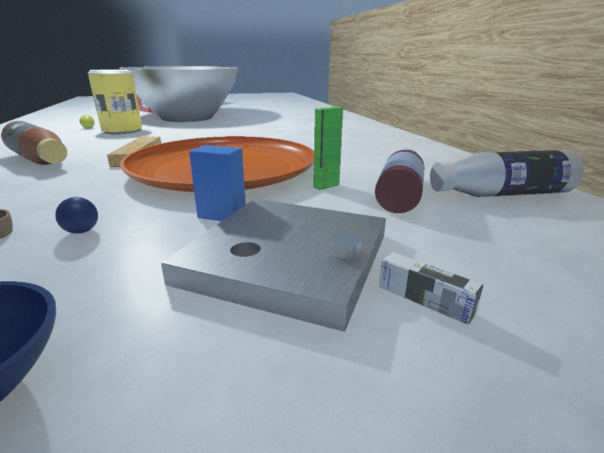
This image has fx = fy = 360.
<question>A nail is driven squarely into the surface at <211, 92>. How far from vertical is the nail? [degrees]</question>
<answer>58</answer>
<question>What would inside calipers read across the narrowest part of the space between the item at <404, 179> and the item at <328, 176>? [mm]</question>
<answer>48</answer>
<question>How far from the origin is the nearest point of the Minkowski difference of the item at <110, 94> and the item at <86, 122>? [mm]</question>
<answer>31</answer>
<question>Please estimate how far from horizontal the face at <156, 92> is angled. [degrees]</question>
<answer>58</answer>
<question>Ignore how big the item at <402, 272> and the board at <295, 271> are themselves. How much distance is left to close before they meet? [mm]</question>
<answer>9</answer>
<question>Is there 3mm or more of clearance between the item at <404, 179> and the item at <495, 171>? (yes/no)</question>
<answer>Yes.</answer>
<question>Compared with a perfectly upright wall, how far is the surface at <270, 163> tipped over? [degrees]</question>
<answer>90</answer>
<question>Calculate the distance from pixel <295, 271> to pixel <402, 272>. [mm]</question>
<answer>64</answer>
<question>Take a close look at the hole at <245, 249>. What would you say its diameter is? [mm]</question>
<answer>20</answer>
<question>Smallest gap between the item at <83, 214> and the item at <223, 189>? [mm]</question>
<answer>79</answer>
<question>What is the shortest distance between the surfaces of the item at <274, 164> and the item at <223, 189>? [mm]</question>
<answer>13</answer>
